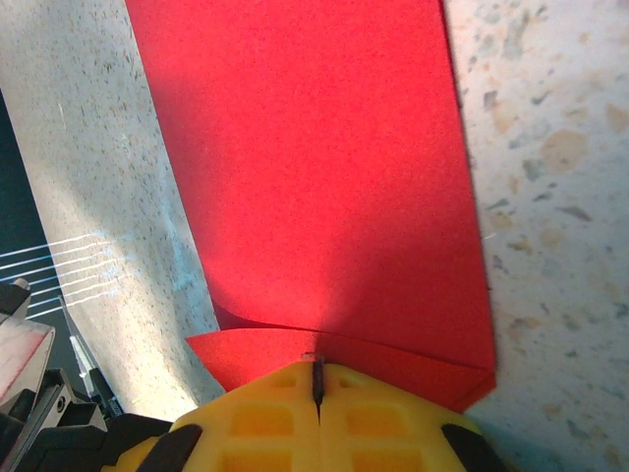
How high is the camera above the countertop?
0.052 m
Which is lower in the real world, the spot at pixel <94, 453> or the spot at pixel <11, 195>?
the spot at pixel <11, 195>
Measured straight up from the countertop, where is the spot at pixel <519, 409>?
0.000 m
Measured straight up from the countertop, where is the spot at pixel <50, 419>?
0.055 m
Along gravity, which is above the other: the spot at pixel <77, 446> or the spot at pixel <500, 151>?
the spot at pixel <77, 446>
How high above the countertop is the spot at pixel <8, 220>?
0.034 m
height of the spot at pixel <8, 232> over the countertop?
0.038 m
